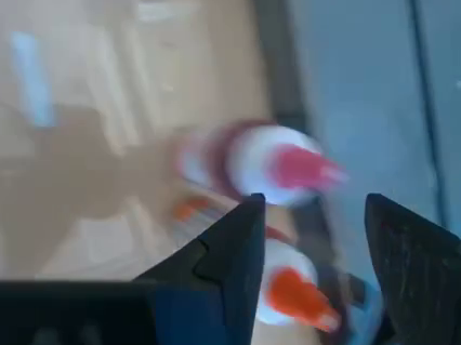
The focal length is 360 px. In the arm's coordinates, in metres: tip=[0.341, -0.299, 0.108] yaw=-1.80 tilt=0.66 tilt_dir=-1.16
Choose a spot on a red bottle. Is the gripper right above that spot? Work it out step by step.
Red bottle: pixel (257, 164)
Spot straight below the gripper: (190, 192)
Gap right in the image ≈ 0.003 m
Gap up in the image ≈ 0.016 m
Image right, in the arm's axes = (cos(yaw), sin(yaw)) = (cos(-1.80), sin(-1.80)) = (-0.227, -0.974)
Image up, in the arm's axes = (-sin(yaw), cos(yaw)) = (0.974, -0.227)
Move = gap right × image right + gap up × image up = 0.003 × (-0.227, -0.974) + 0.016 × (0.974, -0.227) = (0.015, -0.007) m
Goal = tip + move = (0.341, -0.299) + (0.015, -0.007) = (0.356, -0.306) m
Distance to move = √(0.015² + (-0.007)²) = 0.017 m
Lined up (within 0.02 m)? 0.017 < 0.02, so yes
